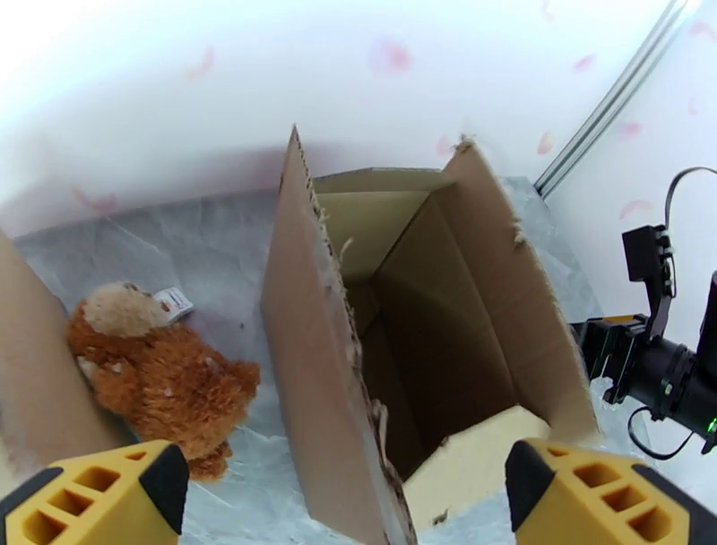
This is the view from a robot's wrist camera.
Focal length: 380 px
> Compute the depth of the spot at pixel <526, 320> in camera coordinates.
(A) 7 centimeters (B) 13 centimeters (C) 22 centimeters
C
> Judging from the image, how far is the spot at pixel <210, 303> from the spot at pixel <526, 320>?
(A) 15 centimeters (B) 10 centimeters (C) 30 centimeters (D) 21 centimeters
C
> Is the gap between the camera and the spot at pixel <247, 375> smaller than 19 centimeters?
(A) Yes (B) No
B
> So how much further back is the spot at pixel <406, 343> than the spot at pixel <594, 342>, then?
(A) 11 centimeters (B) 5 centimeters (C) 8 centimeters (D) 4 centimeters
A
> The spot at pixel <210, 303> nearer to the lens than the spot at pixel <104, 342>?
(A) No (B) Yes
A
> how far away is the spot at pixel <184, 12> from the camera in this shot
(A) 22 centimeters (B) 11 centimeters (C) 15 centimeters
A
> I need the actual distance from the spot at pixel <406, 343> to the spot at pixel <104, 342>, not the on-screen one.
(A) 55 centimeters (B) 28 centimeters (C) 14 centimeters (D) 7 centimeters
B
